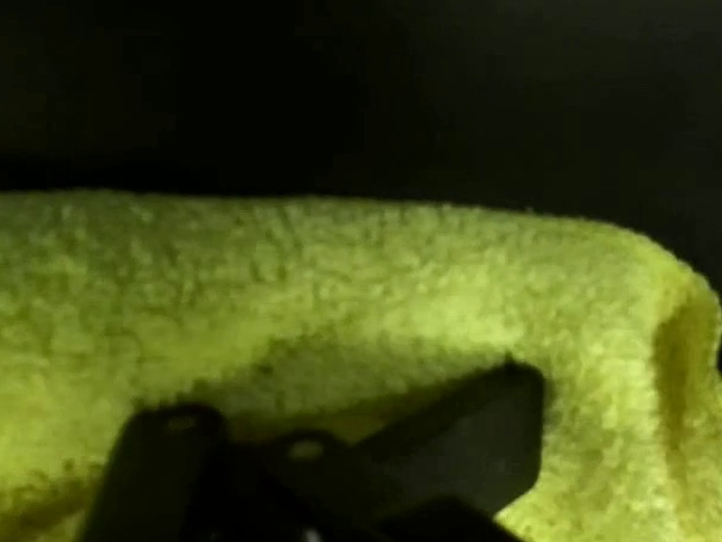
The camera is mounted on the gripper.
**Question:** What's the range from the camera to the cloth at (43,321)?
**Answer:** 11.4 centimeters, roughly.

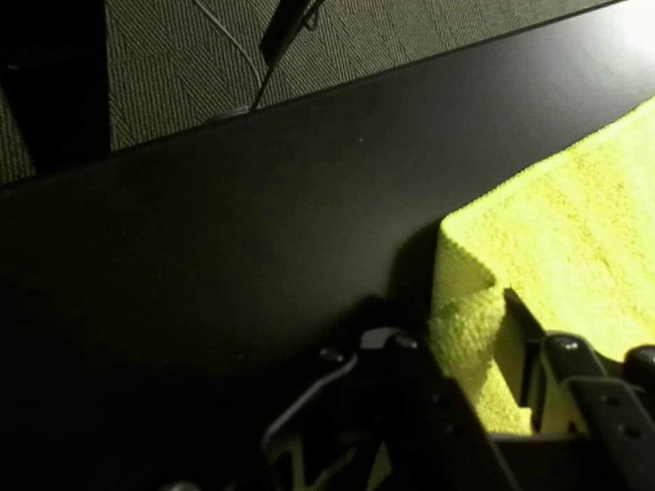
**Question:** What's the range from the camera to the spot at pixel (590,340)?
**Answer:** 19.9 centimeters, roughly.

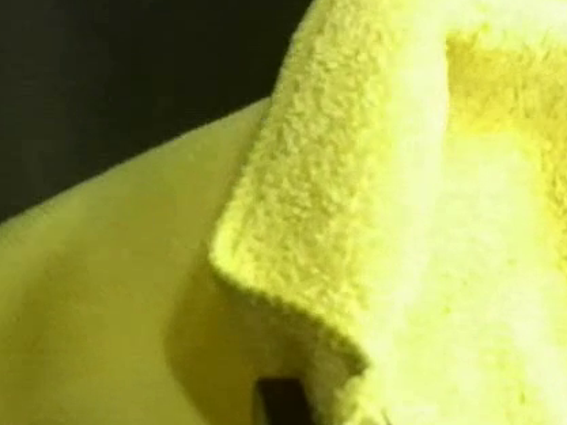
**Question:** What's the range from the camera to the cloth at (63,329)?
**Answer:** 21.4 centimeters, roughly.

